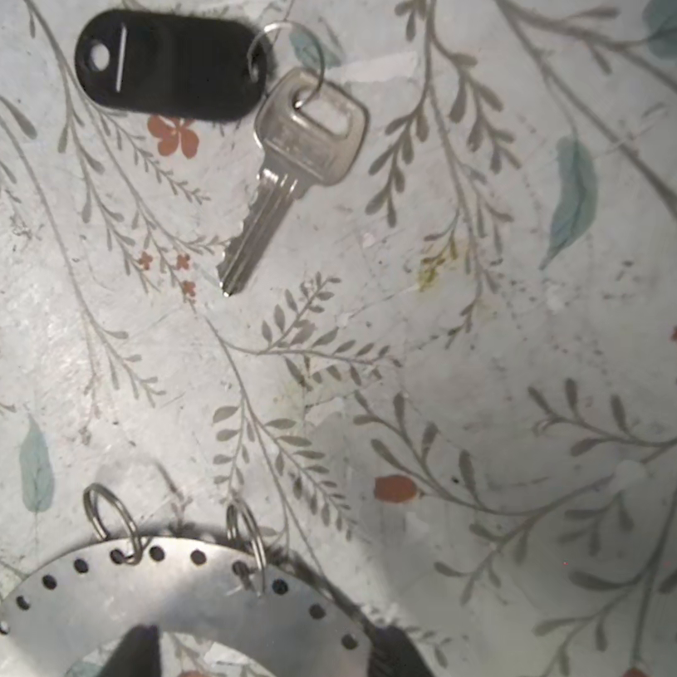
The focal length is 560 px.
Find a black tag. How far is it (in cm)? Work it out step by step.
Location: (154, 63)
Edge pixels: (74, 56), (266, 74)
Size in pixels = sqrt((266 - 74)**2 + (74 - 56)**2) = 193 px
Real size ~ 4.9 cm
Distance = focal length * real size / size in pixels = 560 * 4.9 / 193 = 14.2 cm
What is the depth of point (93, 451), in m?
0.154
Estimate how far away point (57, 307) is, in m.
0.150
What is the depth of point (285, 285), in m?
0.141
